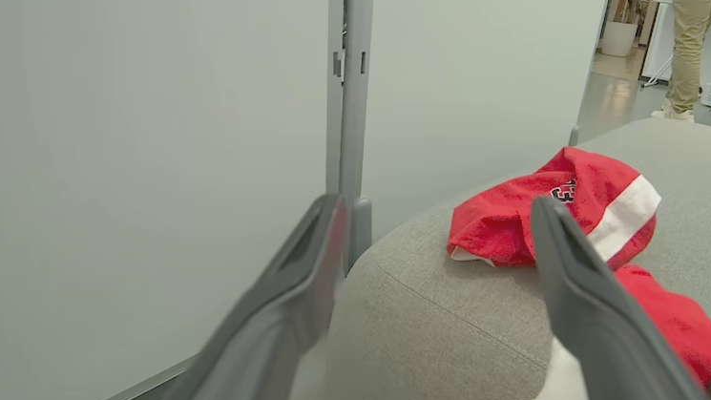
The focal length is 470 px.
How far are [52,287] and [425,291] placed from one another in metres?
0.41

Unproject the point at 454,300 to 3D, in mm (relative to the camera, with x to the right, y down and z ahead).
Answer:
(94, 95, 439)

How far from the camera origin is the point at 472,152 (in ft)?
3.43

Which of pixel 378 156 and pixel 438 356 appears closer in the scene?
pixel 438 356

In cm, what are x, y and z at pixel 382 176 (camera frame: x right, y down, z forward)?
(5.0, -4.4, 86.1)

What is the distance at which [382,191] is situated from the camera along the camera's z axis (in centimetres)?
87.7

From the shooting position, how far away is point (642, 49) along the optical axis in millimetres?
3818

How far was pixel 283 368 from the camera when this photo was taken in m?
0.08

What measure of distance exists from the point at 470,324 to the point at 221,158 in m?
0.39

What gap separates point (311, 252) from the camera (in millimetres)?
90

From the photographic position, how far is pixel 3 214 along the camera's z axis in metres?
0.50

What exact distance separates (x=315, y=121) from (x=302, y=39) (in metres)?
0.12

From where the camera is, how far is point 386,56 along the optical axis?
2.526 feet

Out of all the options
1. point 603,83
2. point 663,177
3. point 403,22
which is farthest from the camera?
point 603,83

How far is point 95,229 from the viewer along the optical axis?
1.851ft

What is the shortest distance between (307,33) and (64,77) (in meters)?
0.30

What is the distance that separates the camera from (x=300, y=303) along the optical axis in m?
0.08

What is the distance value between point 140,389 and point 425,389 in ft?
1.43

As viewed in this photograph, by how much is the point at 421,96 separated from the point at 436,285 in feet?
1.61

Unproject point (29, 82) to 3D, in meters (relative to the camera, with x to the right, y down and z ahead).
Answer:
(-0.304, -0.111, 0.472)

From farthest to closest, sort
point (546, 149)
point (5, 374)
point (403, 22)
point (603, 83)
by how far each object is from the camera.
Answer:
point (603, 83) → point (546, 149) → point (403, 22) → point (5, 374)

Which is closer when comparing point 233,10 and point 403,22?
point 233,10

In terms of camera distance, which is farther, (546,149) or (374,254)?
(546,149)
